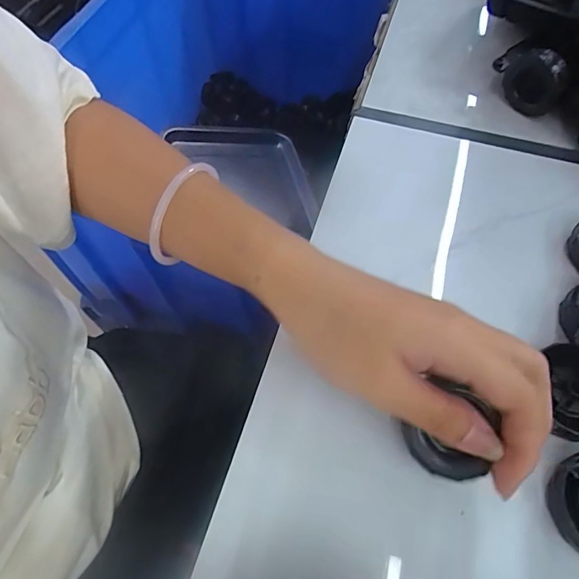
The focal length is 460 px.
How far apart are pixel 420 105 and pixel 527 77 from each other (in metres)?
0.078

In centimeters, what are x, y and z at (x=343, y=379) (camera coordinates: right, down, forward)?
(2.4, 3.9, 20.4)

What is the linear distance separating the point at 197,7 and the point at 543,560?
987mm

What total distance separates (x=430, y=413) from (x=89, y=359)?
0.334m

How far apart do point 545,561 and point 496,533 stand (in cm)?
2.3

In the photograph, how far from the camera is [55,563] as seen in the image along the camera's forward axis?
12.82 inches

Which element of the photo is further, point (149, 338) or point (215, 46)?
point (215, 46)

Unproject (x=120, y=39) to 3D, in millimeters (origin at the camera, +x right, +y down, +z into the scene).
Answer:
(-349, -518, 933)

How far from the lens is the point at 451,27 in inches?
15.95

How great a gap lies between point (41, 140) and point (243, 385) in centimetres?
29.4

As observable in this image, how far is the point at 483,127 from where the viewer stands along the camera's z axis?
34.4 centimetres

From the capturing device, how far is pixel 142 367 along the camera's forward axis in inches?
18.64

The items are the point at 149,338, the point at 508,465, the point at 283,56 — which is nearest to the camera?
the point at 508,465

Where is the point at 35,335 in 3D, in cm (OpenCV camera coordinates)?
(-16.3, 2.9, 30.5)

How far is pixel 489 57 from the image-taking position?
1.232ft

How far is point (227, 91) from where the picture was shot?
0.983m

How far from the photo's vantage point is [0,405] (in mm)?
257

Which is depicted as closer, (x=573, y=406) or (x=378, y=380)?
(x=378, y=380)

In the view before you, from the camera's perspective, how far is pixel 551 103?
32.8 centimetres

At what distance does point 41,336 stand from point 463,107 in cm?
35.2

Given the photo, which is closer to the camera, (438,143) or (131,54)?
(438,143)

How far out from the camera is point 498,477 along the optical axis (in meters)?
0.196

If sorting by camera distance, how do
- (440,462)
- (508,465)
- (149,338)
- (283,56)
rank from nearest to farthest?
(508,465), (440,462), (149,338), (283,56)
